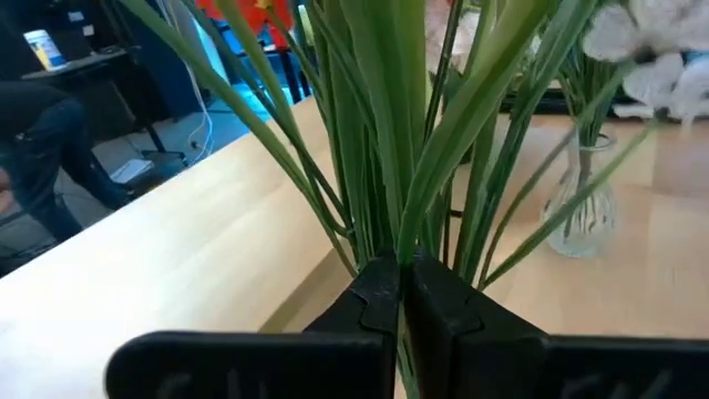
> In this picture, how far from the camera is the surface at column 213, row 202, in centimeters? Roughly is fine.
26
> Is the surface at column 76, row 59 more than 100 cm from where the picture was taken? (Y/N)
Y.
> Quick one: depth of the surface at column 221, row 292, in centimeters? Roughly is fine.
18
